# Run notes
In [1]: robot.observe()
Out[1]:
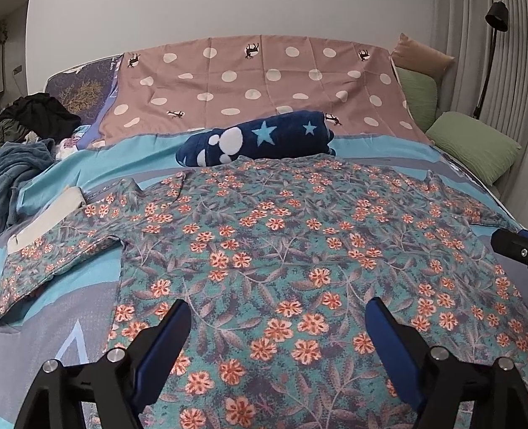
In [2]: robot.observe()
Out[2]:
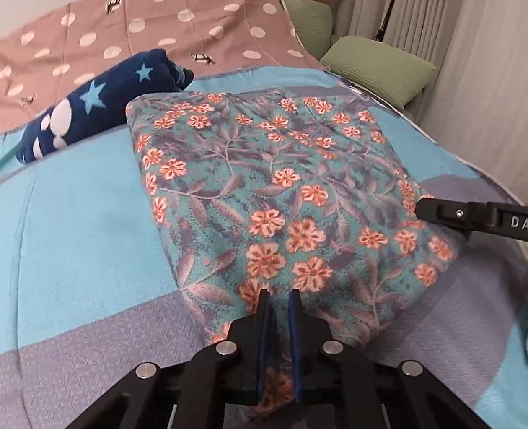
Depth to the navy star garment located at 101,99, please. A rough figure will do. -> 0.30 m.
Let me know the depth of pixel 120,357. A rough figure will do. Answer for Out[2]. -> 0.09 m.
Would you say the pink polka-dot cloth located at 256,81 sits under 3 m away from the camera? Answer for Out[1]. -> Yes.
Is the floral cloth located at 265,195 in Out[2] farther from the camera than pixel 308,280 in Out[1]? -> No.
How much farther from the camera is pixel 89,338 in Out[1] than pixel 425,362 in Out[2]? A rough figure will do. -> 0.06 m.
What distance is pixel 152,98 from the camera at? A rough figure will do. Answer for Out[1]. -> 0.96 m.
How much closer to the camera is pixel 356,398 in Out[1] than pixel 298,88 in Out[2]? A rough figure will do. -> 0.39 m.
